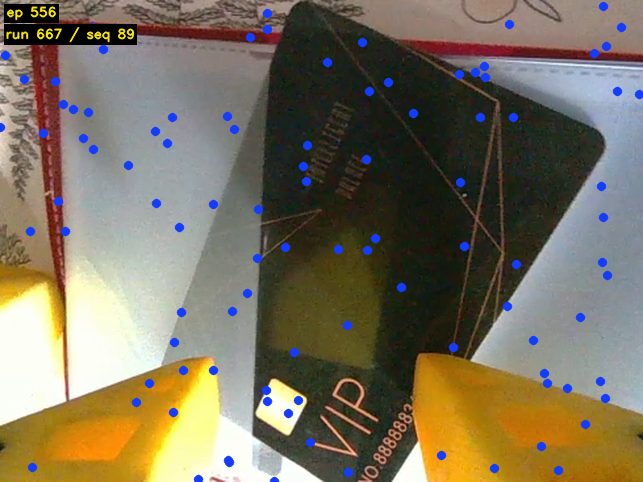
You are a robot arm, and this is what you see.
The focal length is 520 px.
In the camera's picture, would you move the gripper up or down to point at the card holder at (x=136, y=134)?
Up.
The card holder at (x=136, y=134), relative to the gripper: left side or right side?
Left.
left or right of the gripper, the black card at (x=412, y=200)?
Right.
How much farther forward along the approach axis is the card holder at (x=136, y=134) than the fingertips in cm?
Approximately 3.3 centimetres.
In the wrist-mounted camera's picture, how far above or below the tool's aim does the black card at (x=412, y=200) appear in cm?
3.3 centimetres up.
